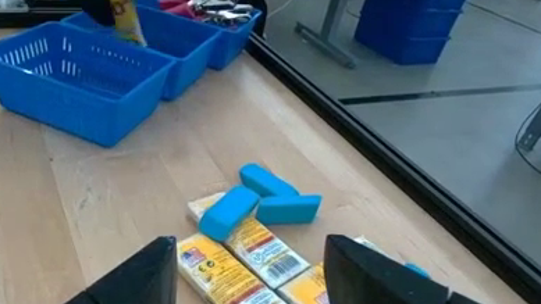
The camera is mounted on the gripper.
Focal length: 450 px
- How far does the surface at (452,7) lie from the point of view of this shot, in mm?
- 3254 millimeters
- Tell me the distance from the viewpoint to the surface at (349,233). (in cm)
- 37.1 centimeters
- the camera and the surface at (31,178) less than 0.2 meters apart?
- no
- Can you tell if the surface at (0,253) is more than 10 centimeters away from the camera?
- yes
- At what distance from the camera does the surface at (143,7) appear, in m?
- 0.545 meters
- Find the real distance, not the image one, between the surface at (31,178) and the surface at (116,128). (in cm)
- 8.2 centimeters
